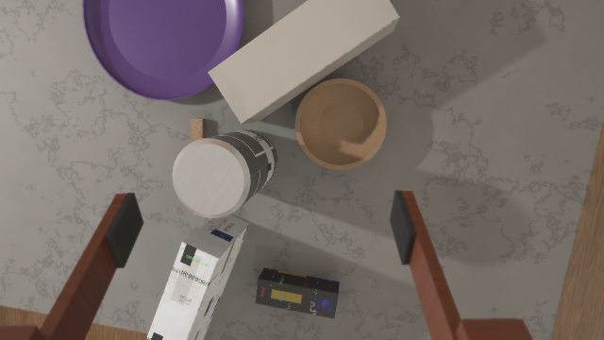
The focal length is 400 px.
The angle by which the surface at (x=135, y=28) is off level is 0 degrees.
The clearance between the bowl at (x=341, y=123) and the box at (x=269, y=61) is 0.005 meters.
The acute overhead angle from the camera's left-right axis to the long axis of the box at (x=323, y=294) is 8 degrees.
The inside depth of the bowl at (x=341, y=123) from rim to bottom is 0.021 meters.
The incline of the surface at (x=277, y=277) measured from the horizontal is 89 degrees.
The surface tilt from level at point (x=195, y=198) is 0 degrees.
